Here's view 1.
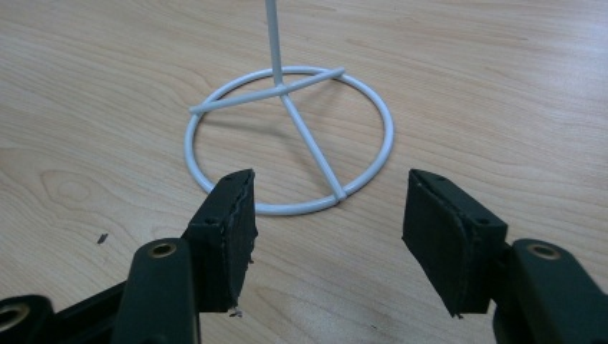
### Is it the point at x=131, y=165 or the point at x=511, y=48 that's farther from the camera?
I think the point at x=511, y=48.

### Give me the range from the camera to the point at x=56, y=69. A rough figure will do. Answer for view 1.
Its depth is about 28 cm.

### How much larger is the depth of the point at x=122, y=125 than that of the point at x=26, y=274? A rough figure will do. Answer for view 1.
by 7 cm

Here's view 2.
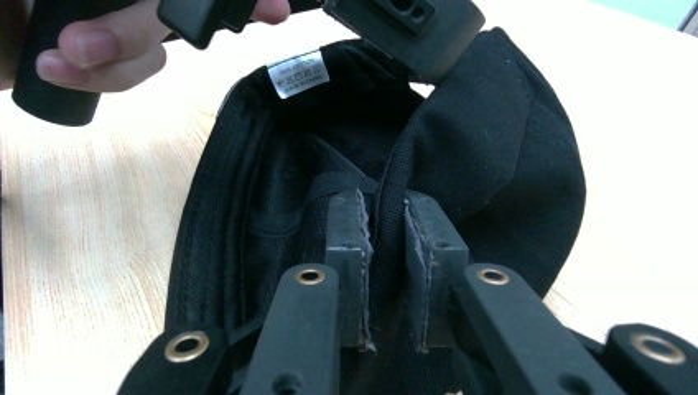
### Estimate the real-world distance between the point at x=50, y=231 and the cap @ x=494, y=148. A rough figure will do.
22 cm

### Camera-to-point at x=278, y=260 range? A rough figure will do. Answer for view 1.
I'd estimate 15 cm.

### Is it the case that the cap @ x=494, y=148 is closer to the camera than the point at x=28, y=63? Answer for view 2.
yes

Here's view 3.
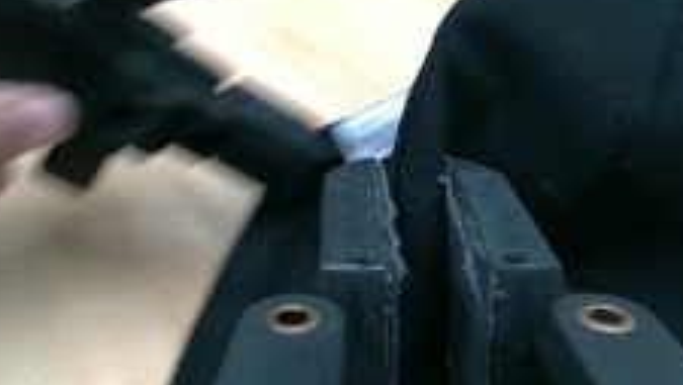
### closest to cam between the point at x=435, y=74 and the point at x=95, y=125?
The closer one is the point at x=435, y=74.

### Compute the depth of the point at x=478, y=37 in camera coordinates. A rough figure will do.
It's roughly 13 cm from the lens.

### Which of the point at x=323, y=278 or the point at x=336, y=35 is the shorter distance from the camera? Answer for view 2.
That would be the point at x=323, y=278.

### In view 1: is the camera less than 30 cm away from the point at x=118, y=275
yes

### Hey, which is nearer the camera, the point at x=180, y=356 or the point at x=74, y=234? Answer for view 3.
The closer one is the point at x=180, y=356.

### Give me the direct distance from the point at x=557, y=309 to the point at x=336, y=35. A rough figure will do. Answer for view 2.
roughly 31 cm

